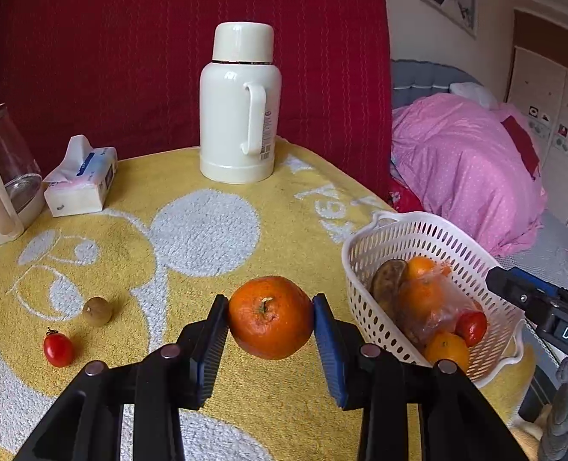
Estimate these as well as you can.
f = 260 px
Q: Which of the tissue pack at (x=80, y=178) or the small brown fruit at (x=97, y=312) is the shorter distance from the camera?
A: the small brown fruit
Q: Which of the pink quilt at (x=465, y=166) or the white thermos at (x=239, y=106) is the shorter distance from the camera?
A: the white thermos
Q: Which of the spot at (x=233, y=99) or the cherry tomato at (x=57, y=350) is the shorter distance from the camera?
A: the cherry tomato at (x=57, y=350)
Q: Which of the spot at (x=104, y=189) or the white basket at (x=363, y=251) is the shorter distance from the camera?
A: the white basket at (x=363, y=251)
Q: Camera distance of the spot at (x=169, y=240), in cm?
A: about 27.2cm
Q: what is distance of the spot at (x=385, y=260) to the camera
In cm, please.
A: about 25.3cm
